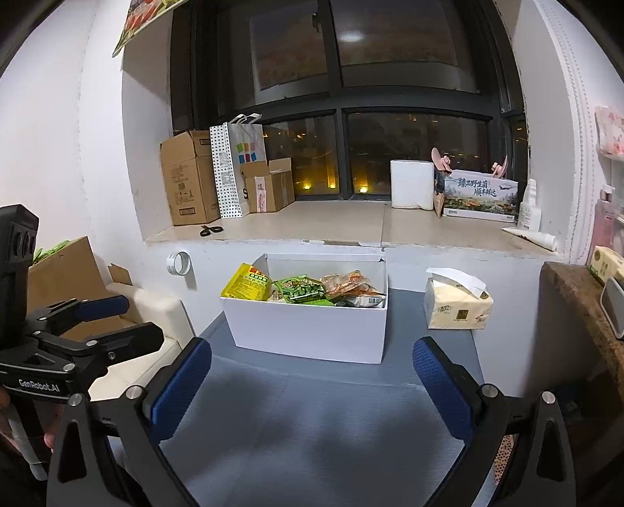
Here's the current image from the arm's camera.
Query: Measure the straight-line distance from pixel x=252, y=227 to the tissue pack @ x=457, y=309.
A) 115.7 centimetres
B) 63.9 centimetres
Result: B)
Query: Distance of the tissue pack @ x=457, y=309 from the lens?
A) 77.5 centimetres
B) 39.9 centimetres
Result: B)
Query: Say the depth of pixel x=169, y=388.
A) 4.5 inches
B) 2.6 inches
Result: B)
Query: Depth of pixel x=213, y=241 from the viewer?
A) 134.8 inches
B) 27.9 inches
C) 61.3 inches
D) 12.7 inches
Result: B)
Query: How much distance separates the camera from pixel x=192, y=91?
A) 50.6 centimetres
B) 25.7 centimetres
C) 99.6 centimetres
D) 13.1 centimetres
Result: C)
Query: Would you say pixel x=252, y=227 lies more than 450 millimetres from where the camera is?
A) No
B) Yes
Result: B)
